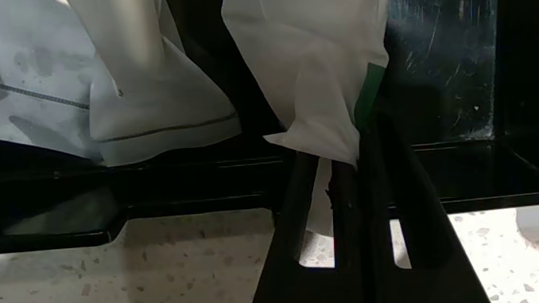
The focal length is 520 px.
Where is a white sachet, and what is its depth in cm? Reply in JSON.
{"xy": [308, 16], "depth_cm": 10.7}
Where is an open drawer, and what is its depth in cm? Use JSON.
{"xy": [483, 0], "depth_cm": 16.2}
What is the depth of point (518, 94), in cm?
15.8
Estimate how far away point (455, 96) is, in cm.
17.1
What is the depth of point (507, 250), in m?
0.207
